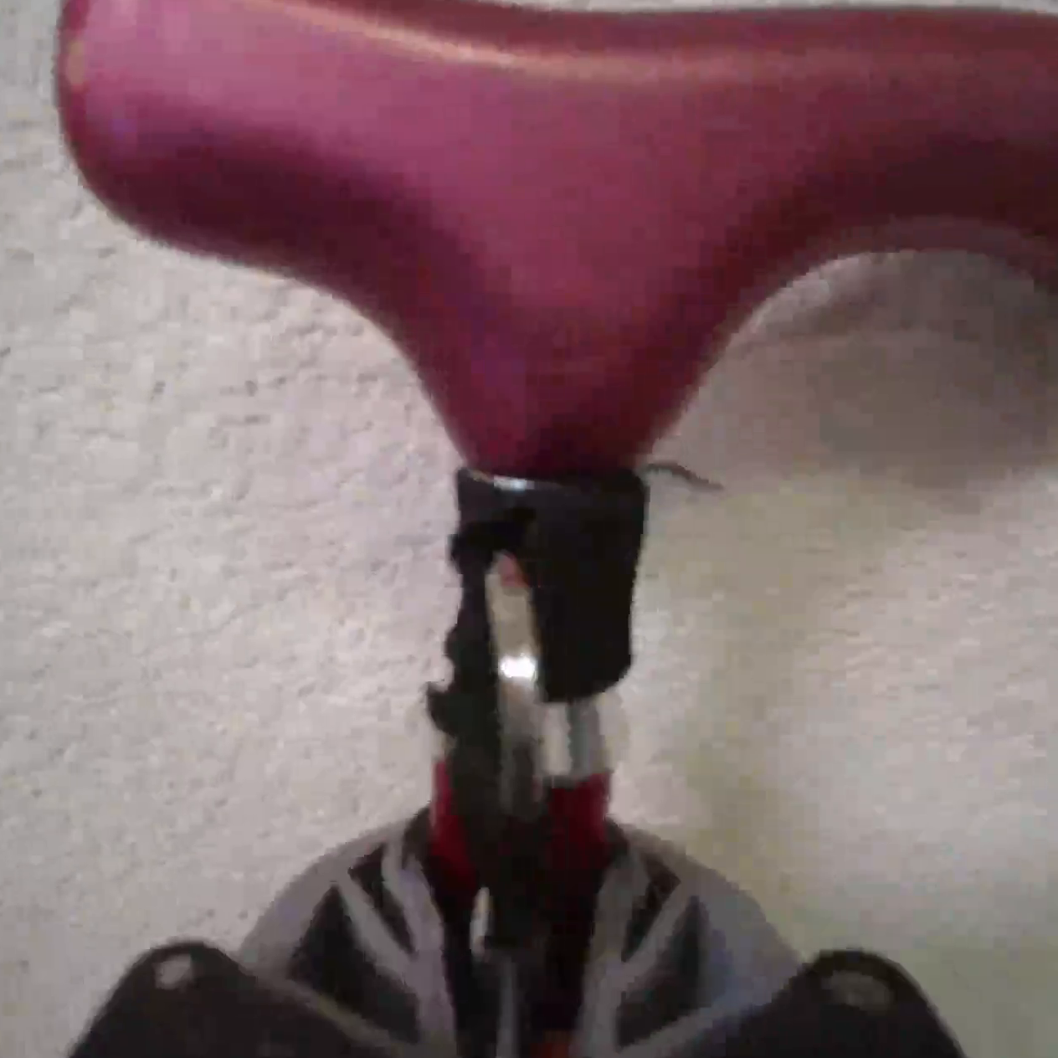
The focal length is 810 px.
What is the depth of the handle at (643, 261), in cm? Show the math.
True size ≈ 3.6 cm
Opposite edges: (622, 466), (670, 13)
Size in pixels = √((670 - 622)² + (466 - 13)²) = 456 px
Distance from the camera = focal length · true size / size in pixels = 810 · 3.6 / 456 = 6.4 cm
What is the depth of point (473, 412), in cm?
6.9
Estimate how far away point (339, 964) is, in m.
0.09
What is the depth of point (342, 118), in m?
0.06
